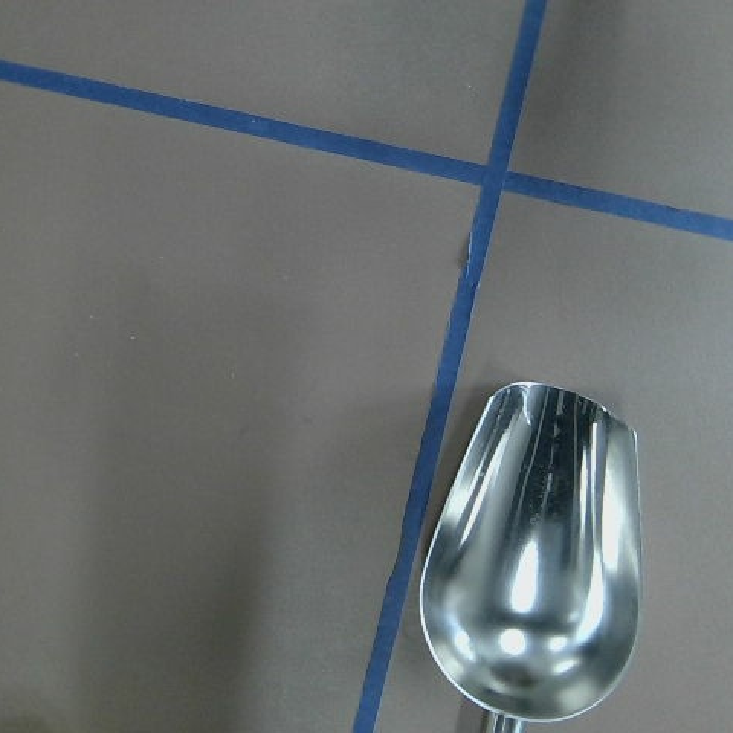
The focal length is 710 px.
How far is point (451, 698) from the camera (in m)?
0.35
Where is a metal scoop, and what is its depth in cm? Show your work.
Position in the image: (532, 567)
Edges: (426, 555), (640, 555)
Apparent size = 640 − 426 = 214 px
Physical size ≈ 10.0 cm
Depth = focal length × physical size / apparent size = 710 × 10.0 / 214 = 33.2 cm
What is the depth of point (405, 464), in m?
0.35
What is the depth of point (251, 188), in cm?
35.4
